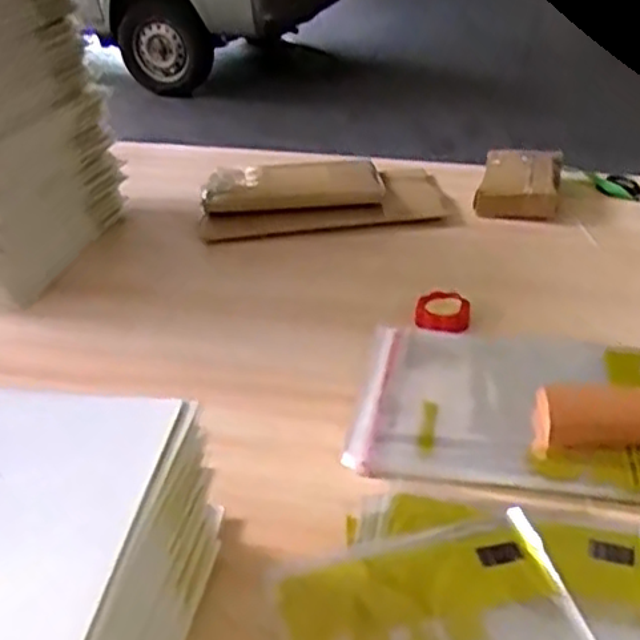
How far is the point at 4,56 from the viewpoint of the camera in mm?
933

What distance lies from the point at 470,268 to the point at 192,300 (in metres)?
0.368

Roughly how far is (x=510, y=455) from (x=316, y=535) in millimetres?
201

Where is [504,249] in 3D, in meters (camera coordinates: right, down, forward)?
(0.256, -0.098, 1.098)

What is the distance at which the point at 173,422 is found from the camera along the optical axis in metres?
0.569

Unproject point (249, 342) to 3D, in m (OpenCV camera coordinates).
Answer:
(-0.083, 0.027, 0.950)

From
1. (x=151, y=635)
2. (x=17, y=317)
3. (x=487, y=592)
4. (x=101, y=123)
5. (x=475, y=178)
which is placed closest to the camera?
(x=151, y=635)

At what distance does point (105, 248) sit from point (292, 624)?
0.673 metres

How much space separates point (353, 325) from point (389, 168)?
0.405 m

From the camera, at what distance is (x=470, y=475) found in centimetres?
73.9

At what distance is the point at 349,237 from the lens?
117.0 cm

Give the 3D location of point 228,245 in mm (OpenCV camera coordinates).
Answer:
(-130, -105, 1130)

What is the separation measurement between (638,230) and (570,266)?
0.141 meters

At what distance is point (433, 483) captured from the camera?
2.394ft

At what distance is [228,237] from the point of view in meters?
1.143

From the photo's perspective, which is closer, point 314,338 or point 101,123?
point 314,338

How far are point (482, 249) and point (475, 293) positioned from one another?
0.121 metres

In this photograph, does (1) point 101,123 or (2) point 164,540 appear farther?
(1) point 101,123

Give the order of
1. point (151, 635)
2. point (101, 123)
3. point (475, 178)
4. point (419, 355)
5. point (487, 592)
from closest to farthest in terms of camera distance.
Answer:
point (151, 635) < point (487, 592) < point (419, 355) < point (101, 123) < point (475, 178)

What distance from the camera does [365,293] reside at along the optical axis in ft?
3.380

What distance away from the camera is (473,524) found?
683mm

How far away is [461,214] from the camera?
3.867 feet

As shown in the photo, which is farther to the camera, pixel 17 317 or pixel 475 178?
pixel 475 178
